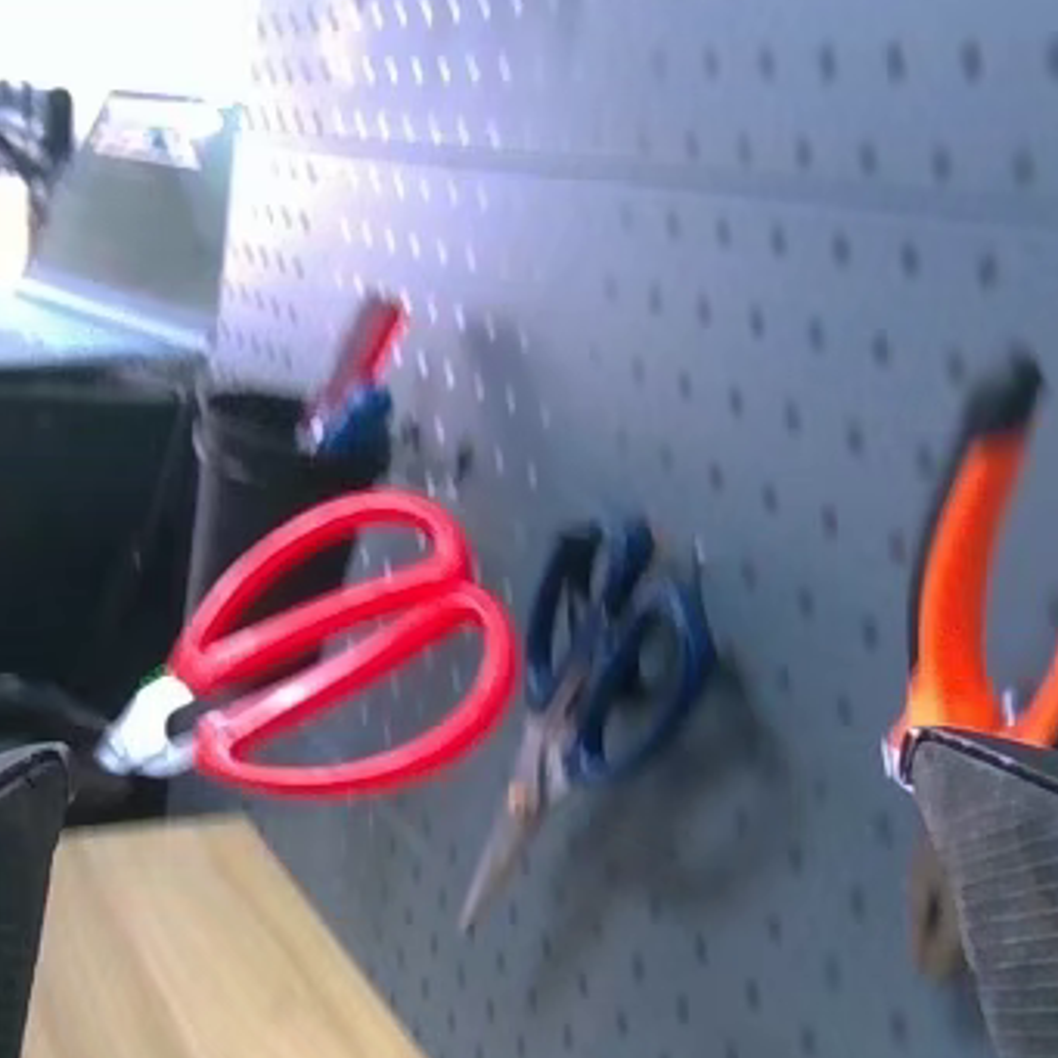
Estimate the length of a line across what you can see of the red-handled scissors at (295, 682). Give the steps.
Real span: about 9.5 cm
Edges: (125, 774), (475, 586)
Span in the image = sqrt((475 - 125)^2 + (774 - 586)^2) = 397 px
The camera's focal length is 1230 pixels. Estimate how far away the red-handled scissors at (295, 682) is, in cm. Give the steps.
Distance from the camera = focal length * real span / span in the image = 1230 * 9.5 / 397 = 29.4 cm
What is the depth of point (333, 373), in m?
0.514
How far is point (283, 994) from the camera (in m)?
0.587
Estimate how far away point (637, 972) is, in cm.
40.8
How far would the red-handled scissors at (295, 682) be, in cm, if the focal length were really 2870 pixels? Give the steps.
Distance from the camera = focal length * real span / span in the image = 2870 * 9.5 / 397 = 68.7 cm
